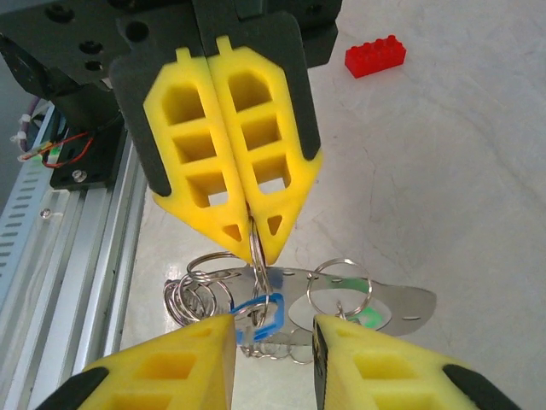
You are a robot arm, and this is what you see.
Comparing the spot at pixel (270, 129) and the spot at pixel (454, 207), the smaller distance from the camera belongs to the spot at pixel (270, 129).
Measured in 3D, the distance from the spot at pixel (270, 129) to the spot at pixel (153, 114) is 32 mm.
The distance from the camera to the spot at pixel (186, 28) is 91 mm.
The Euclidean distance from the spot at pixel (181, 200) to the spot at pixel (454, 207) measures 281 mm.
